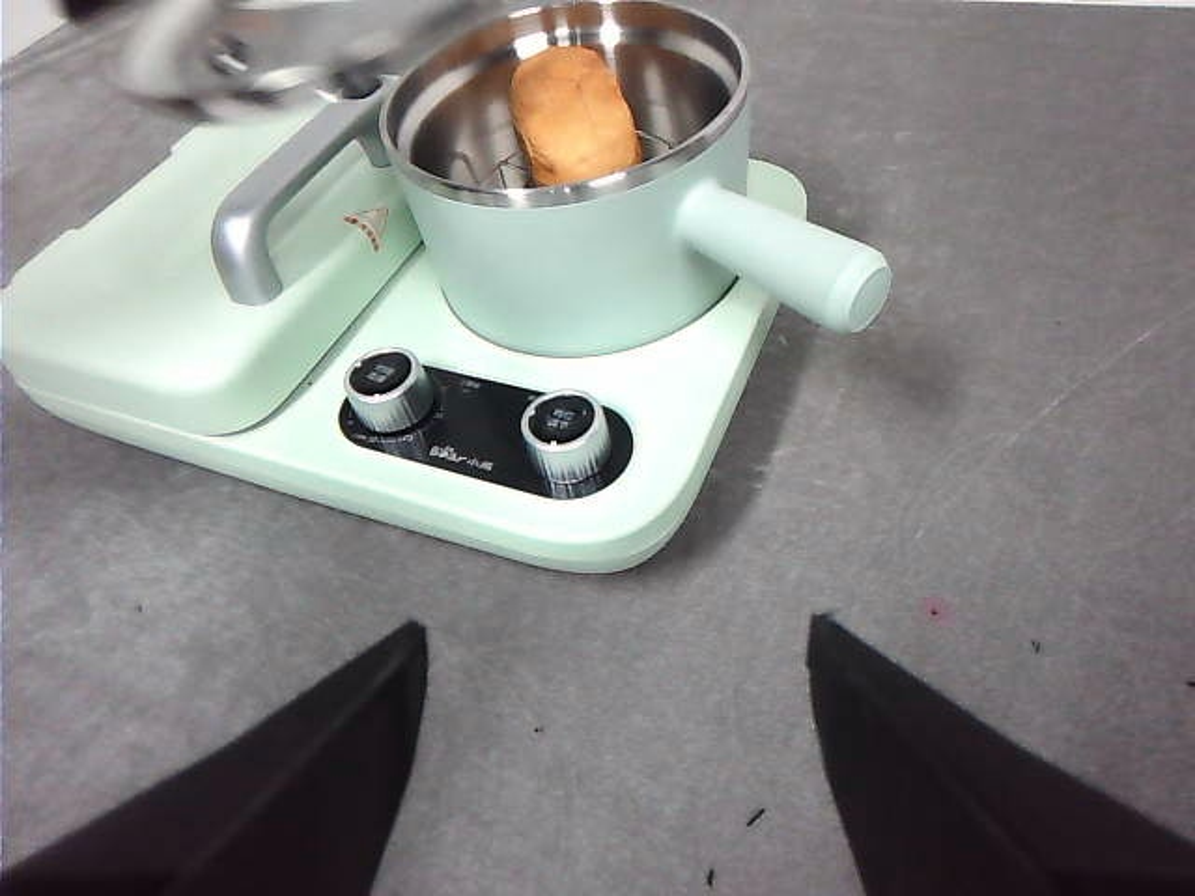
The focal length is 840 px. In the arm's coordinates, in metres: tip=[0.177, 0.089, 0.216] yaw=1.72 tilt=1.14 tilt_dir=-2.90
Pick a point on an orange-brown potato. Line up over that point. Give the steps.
Orange-brown potato: at (576, 112)
Spot straight below the gripper: below the image
Offset right in the image ≈ -0.026 m
Offset up in the image ≈ 0.277 m
Image right, in the arm's axes = (cos(yaw), sin(yaw)) = (cos(1.72), sin(1.72)) = (-0.149, 0.989)
Image up, in the arm's axes = (-sin(yaw), cos(yaw)) = (-0.989, -0.149)
Move = offset right × image right + offset up × image up = -0.026 × (-0.149, 0.989) + 0.277 × (-0.989, -0.149) = (-0.270, -0.067) m
Target = tip + move = (0.177, 0.089) + (-0.270, -0.067) = (-0.093, 0.022) m
Length of the move = √((-0.270)² + (-0.067)²) = 0.278 m
Lined up before moving (within 0.02 m)? 0.278 ≥ 0.02, so no
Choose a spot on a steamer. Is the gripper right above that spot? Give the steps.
Steamer: at (581, 245)
Spot straight below the gripper: below the image
Offset right in the image ≈ -0.028 m
Offset up in the image ≈ 0.218 m
Image right, in the arm's axes = (cos(yaw), sin(yaw)) = (cos(1.72), sin(1.72)) = (-0.149, 0.989)
Image up, in the arm's axes = (-sin(yaw), cos(yaw)) = (-0.989, -0.149)
Move = offset right × image right + offset up × image up = -0.028 × (-0.149, 0.989) + 0.218 × (-0.989, -0.149) = (-0.211, -0.060) m
Target = tip + move = (0.177, 0.089) + (-0.211, -0.060) = (-0.034, 0.029) m
Length of the move = √((-0.211)² + (-0.060)²) = 0.219 m
Lined up (within 0.02 m)? 0.219 ≥ 0.02, so no
